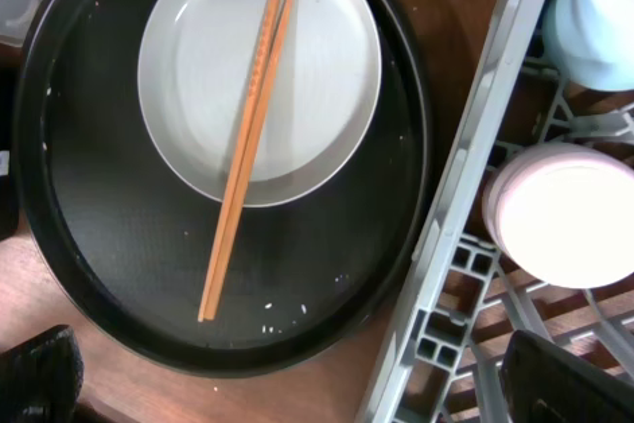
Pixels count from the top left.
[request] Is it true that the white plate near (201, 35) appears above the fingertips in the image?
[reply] yes
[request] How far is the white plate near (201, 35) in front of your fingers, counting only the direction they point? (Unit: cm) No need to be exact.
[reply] 28 cm
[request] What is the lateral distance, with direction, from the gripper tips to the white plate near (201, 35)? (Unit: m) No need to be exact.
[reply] 0.07 m to the left
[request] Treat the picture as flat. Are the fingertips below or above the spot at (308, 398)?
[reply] above
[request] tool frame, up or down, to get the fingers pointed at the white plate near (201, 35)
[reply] up
